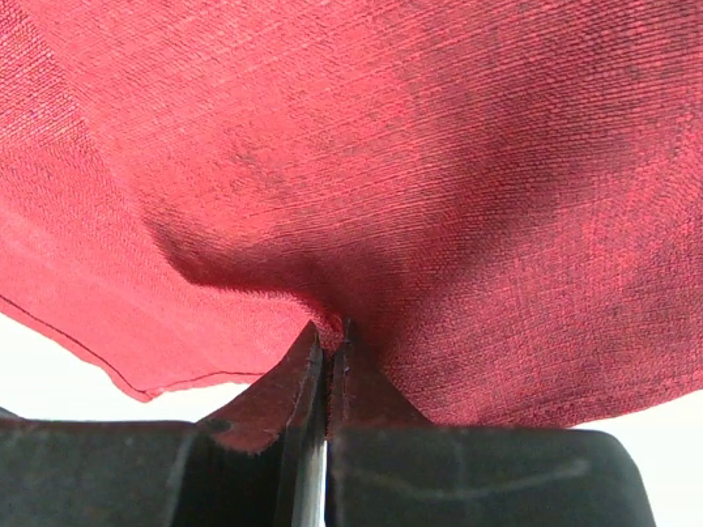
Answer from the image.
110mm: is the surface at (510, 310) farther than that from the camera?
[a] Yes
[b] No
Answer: [a] Yes
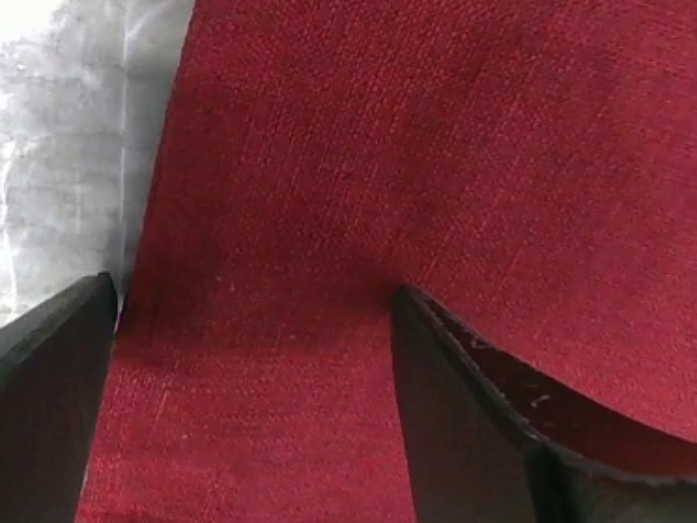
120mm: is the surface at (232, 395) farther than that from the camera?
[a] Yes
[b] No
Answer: [a] Yes
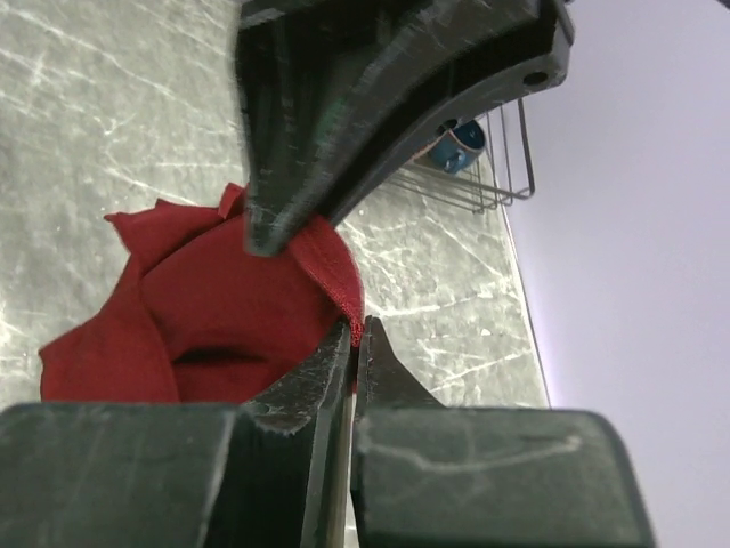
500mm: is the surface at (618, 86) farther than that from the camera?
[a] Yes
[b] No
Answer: [a] Yes
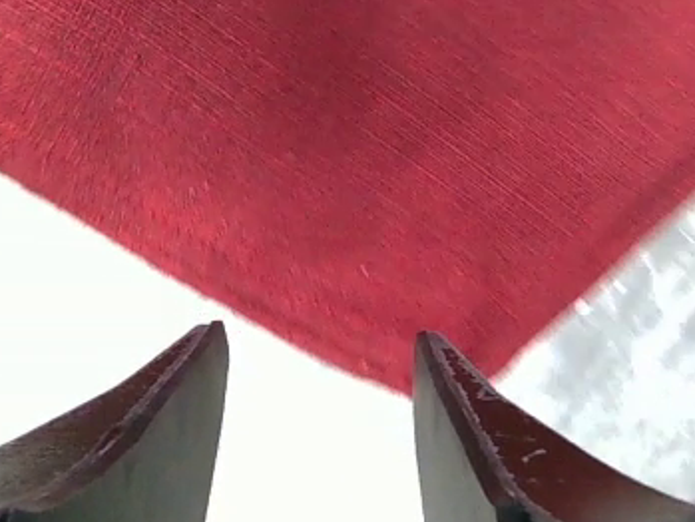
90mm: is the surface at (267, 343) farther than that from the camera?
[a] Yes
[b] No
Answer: [a] Yes
